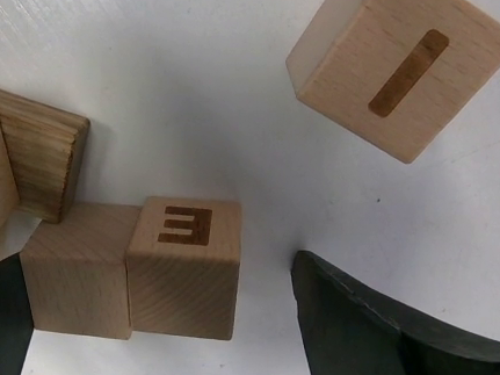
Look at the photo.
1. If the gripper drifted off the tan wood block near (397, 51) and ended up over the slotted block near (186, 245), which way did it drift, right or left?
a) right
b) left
b
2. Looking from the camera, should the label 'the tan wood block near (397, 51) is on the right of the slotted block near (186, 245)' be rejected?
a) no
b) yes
a
